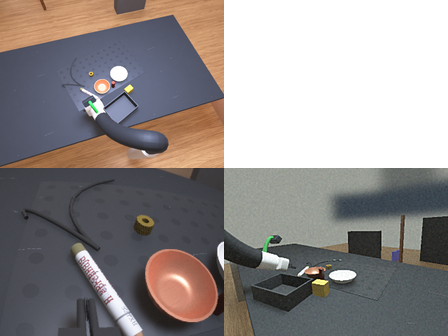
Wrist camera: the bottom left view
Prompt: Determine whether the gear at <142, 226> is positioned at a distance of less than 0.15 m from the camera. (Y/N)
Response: N

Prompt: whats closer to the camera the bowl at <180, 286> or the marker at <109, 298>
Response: The marker

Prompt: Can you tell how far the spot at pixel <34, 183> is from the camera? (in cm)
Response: 30 cm

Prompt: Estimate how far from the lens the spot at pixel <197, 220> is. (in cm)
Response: 32 cm

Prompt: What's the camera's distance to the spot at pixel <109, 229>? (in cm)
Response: 24 cm

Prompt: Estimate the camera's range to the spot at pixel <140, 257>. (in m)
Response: 0.22 m

